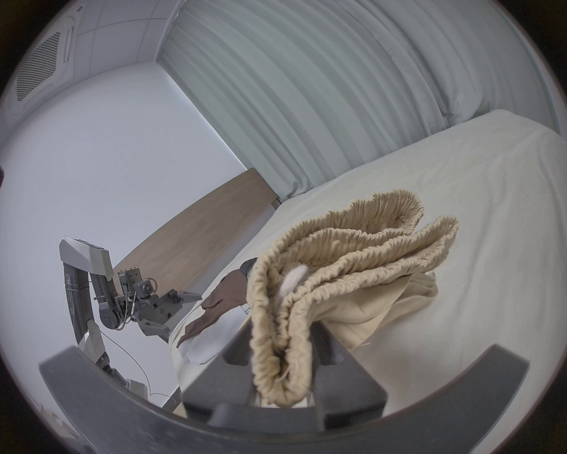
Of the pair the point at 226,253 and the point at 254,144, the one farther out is the point at 254,144.
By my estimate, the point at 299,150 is 1160 mm from the camera.
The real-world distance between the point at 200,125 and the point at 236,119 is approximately 409 mm.
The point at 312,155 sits 1146 mm from the camera.
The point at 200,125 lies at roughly 1228 mm from the camera.
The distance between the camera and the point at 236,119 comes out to 1168 mm.
